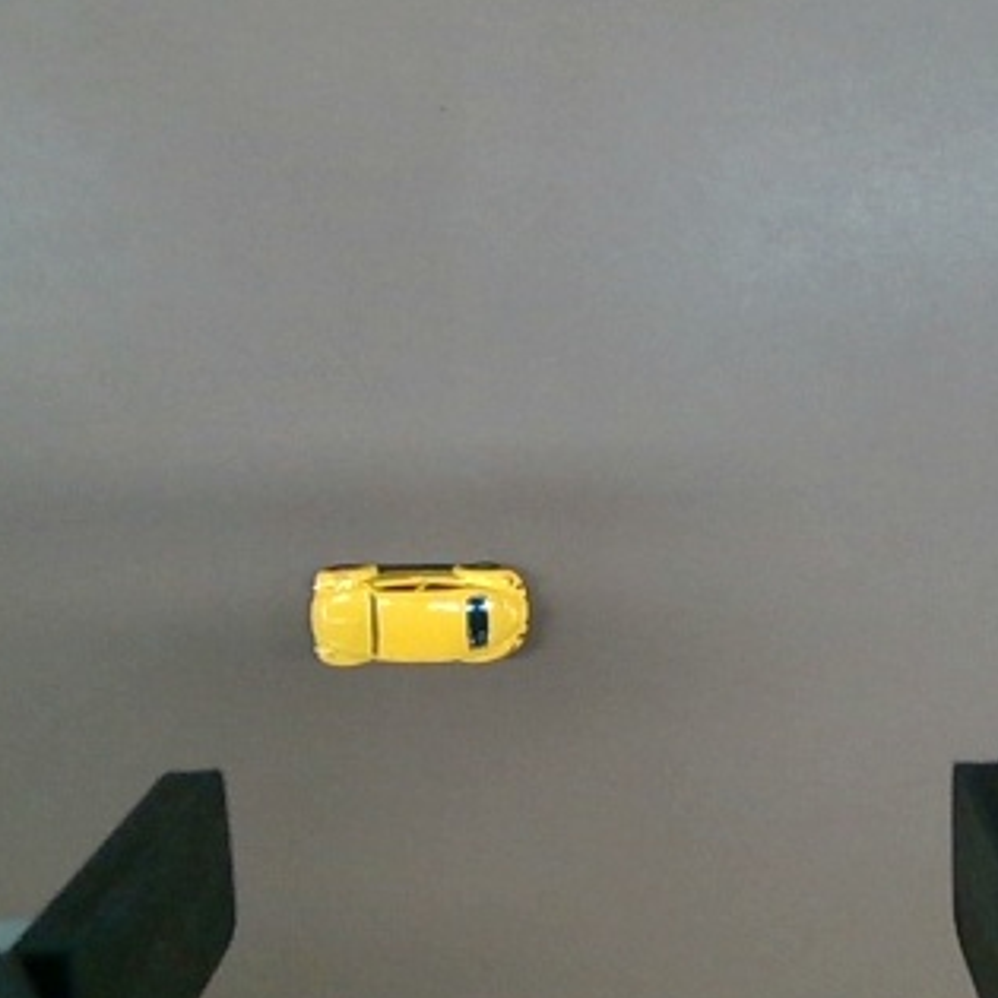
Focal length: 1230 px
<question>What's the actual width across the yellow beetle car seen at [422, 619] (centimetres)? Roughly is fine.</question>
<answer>For the yellow beetle car seen at [422, 619], the width is 4 centimetres.</answer>
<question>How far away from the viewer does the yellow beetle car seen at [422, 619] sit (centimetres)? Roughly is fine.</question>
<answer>The yellow beetle car seen at [422, 619] has a depth from the camera of 58 centimetres.</answer>
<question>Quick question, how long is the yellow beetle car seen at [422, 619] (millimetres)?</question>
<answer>The overall length of the yellow beetle car seen at [422, 619] works out to 106 millimetres.</answer>
